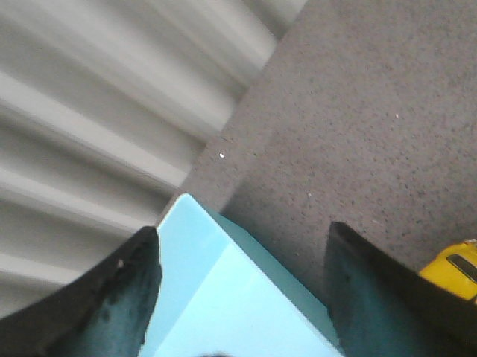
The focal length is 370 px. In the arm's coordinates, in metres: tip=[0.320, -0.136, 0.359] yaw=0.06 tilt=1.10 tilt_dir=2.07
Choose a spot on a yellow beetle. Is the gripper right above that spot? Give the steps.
Yellow beetle: pixel (452, 271)
Where the gripper would land: (439, 351)
Error right in the picture ≈ 0.029 m
Error up in the picture ≈ 0.045 m
Picture right, in the arm's axes = (cos(yaw), sin(yaw)) = (cos(0.06), sin(0.06)) = (0.998, 0.060)
Picture up, in the arm's axes = (-sin(yaw), cos(yaw)) = (-0.060, 0.998)
Move = error right × picture right + error up × picture up = 0.029 × (0.998, 0.060) + 0.045 × (-0.060, 0.998) = (0.026, 0.047) m
Goal = tip + move = (0.320, -0.136) + (0.026, 0.047) = (0.346, -0.089) m
Length of the move = √(0.026² + 0.047²) = 0.054 m
Lined up (within 0.02 m)? 0.054 ≥ 0.02, so no
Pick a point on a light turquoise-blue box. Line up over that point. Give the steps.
Light turquoise-blue box: pixel (231, 301)
Where the gripper would land: (439, 351)
Error right in the picture ≈ -0.201 m
Error up in the picture ≈ 0.061 m
Picture right, in the arm's axes = (cos(yaw), sin(yaw)) = (cos(0.06), sin(0.06)) = (0.998, 0.060)
Picture up, in the arm's axes = (-sin(yaw), cos(yaw)) = (-0.060, 0.998)
Move = error right × picture right + error up × picture up = -0.201 × (0.998, 0.060) + 0.061 × (-0.060, 0.998) = (-0.204, 0.049) m
Goal = tip + move = (0.320, -0.136) + (-0.204, 0.049) = (0.116, -0.087) m
Length of the move = √((-0.204)² + 0.049²) = 0.210 m
Lined up already (within 0.02 m)? 0.210 ≥ 0.02, so no
